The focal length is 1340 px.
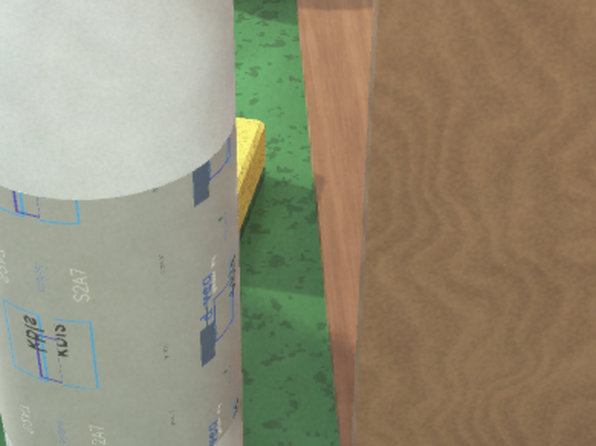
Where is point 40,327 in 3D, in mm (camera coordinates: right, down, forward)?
(-70, 28, 376)

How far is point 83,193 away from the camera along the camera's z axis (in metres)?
0.34

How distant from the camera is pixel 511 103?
327mm

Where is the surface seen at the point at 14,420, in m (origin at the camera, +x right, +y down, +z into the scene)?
(-0.084, 0.059, 0.414)

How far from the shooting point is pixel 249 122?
575mm

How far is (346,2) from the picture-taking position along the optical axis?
0.69 m

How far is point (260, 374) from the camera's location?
0.50 meters

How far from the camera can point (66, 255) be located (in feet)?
1.17

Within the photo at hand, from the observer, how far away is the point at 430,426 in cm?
40.2

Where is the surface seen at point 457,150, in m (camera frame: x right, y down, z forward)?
(0.040, -0.018, 0.336)

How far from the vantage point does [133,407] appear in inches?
15.49

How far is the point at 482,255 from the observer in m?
0.36
